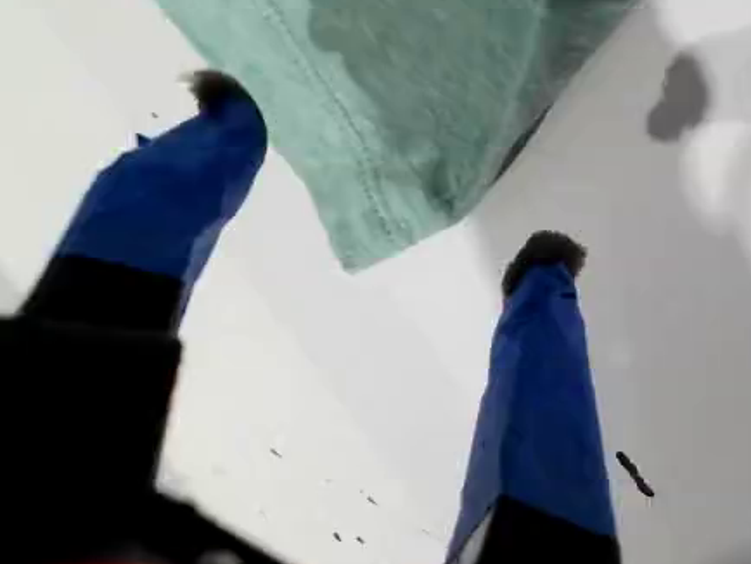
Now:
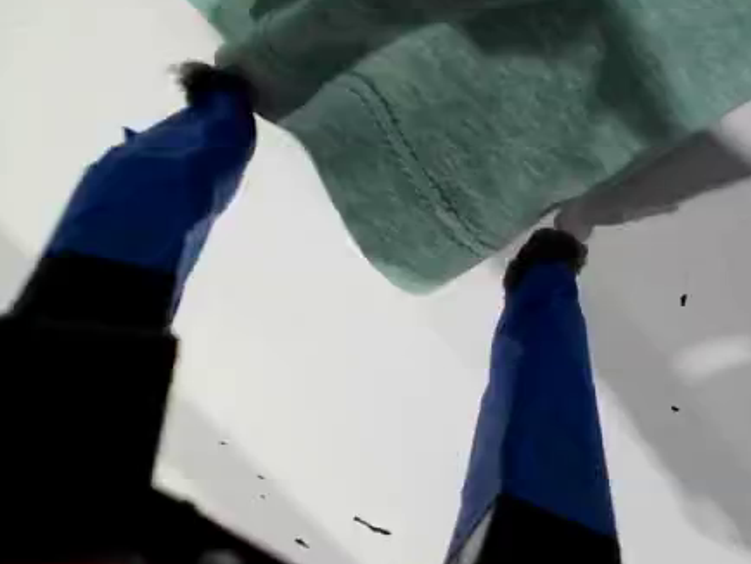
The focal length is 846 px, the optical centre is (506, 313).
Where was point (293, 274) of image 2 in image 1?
[88, 133]
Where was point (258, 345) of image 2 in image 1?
[63, 203]
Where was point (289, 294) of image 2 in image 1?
[86, 153]
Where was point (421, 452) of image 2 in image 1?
[200, 312]
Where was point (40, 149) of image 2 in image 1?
out of view
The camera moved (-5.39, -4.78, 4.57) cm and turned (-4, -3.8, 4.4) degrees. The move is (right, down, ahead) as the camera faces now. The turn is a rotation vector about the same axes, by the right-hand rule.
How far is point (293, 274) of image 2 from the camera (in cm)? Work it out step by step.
In image 1: (88, 133)
Lens distortion: small
Without the rotation = (88, 133) rotated by (4, 3.8, -4.4) degrees = (135, 107)
Parallax in y = 107 - 274 = -167 px
Pixels from centre = 107 - 313 = -206 px
Depth = (focal length · move down - pixels from centre · move ahead) / parallax = (846 · (-4.78) - (-206) · 4.57) / (-167) = (-4043.88 - (-941.42)) / (-167) = -3102.46 / (-167) = 18.6 cm
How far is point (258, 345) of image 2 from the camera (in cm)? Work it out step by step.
In image 1: (63, 203)
Lens distortion: small
Without the rotation = (63, 203) rotated by (4, 3.8, -4.4) degrees = (119, 178)
Parallax in y = 178 - 345 = -167 px
Pixels from centre = 178 - 313 = -135 px
Depth = (focal length · move down - pixels from centre · move ahead) / parallax = (846 · (-4.78) - (-135) · 4.57) / (-167) = (-4043.88 - (-616.95)) / (-167) = -3426.93 / (-167) = 20.5 cm
